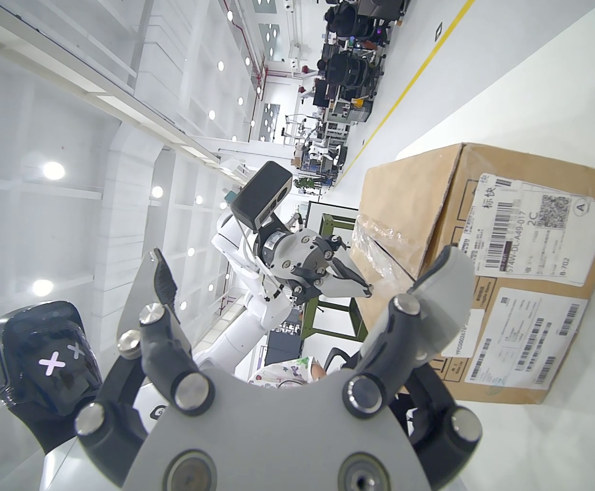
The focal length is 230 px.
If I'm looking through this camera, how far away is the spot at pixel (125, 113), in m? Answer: 3.683 m
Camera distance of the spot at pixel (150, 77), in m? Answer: 3.913 m
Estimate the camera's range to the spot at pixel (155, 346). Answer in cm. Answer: 6.5 cm
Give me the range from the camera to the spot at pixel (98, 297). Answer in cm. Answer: 411.0 cm
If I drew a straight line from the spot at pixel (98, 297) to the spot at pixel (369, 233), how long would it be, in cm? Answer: 550.5 cm
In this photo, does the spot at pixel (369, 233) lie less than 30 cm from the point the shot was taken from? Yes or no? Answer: no
